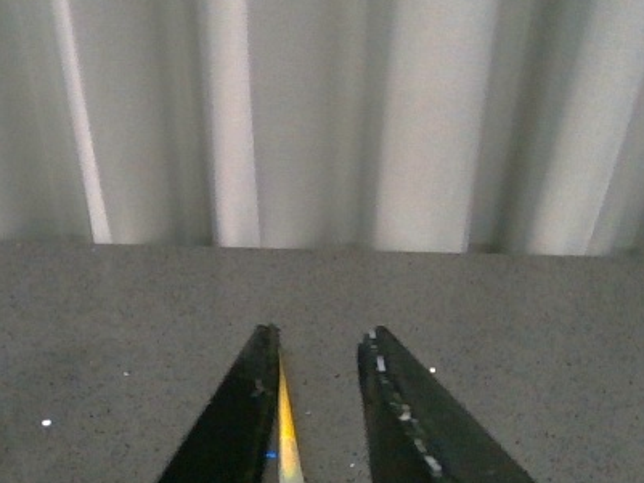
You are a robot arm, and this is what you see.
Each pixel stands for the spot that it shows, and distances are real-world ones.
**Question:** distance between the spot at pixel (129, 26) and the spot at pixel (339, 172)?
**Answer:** Around 9.8 inches

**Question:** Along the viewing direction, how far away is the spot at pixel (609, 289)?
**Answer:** Around 24.2 inches

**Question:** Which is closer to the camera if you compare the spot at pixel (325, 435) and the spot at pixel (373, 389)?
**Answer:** The spot at pixel (373, 389)

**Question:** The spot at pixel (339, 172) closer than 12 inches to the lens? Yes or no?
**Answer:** No

